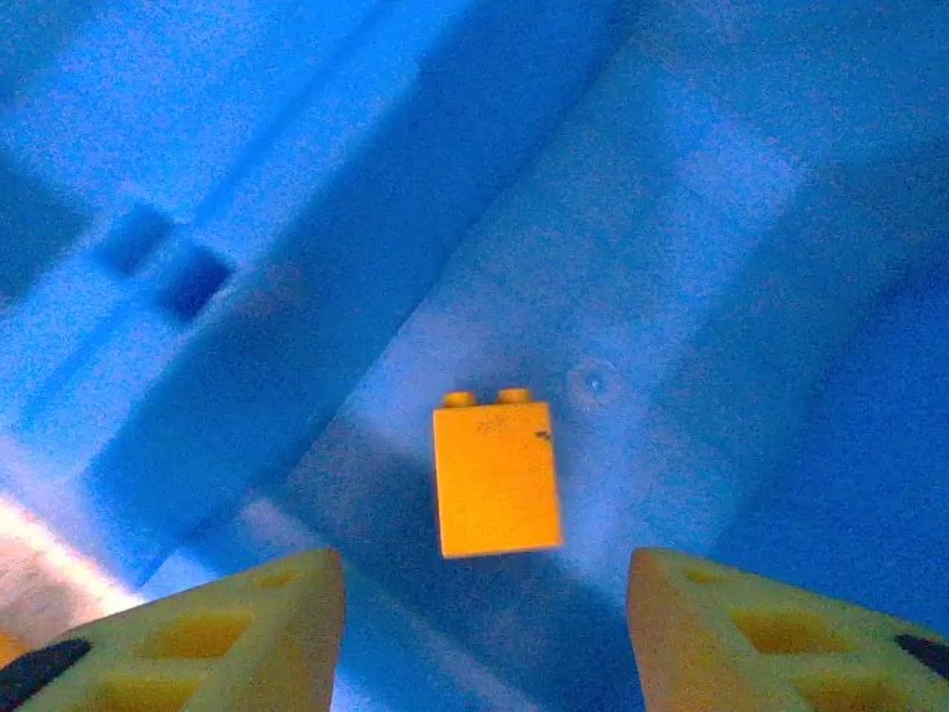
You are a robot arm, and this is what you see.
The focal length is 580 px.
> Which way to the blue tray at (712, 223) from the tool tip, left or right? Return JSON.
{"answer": "right"}
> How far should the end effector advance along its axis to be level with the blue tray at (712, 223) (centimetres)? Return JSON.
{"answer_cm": 13.3}
